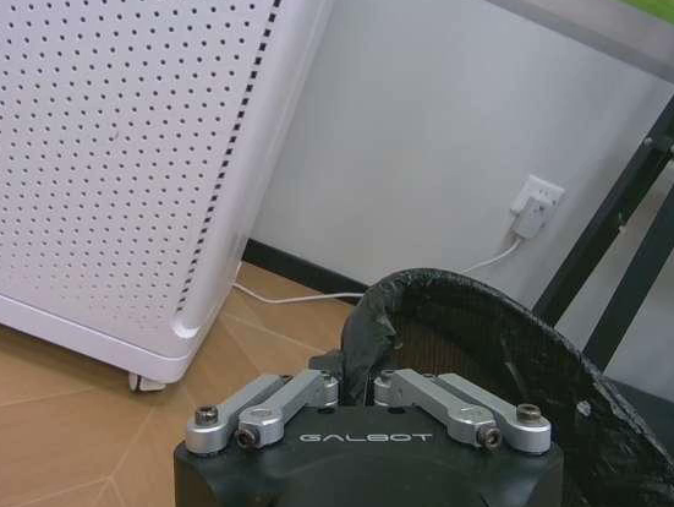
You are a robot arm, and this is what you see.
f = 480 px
Need the closer of the bin at (508,356) and the surface at (196,41) to the camera.
Answer: The bin at (508,356)
Need the closer of the surface at (80,214) and the surface at (400,382) to the camera.
Answer: The surface at (400,382)
Need the closer of the surface at (362,167) and the surface at (266,441) to the camera.
Answer: The surface at (266,441)
Need the closer of the surface at (414,239) and the surface at (122,303) to the camera.
Answer: The surface at (122,303)
